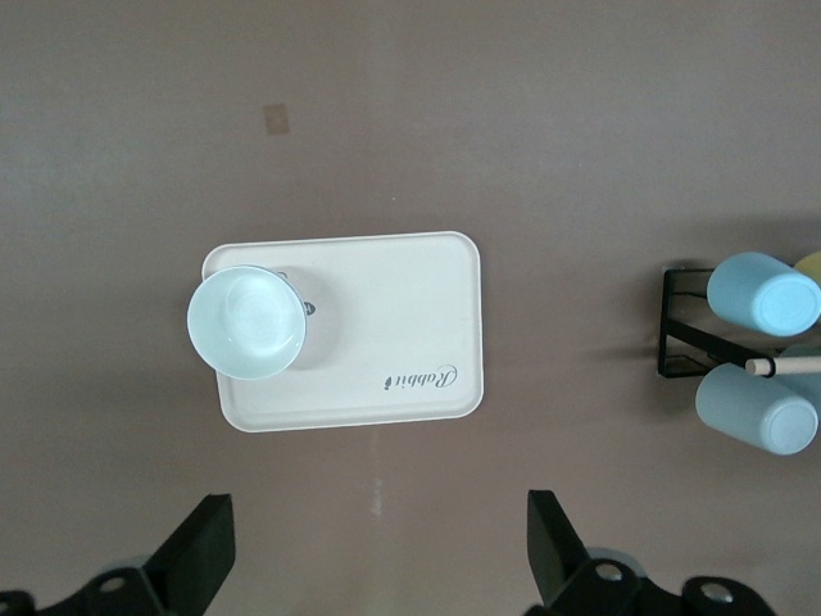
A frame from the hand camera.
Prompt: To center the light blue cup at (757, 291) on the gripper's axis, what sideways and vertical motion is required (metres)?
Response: Move the gripper 0.310 m to the right and 0.058 m up.

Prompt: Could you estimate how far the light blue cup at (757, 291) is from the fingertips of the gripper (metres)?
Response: 0.418 m in a straight line.

